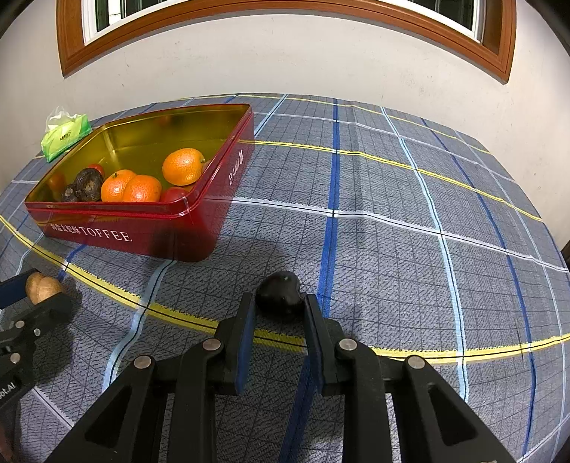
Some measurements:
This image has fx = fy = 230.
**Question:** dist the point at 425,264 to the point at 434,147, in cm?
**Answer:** Approx. 27.0 centimetres

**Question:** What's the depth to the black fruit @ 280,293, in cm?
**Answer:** Approx. 11.1 centimetres

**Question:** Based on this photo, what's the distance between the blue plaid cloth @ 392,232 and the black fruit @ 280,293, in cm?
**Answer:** Approx. 11.1 centimetres

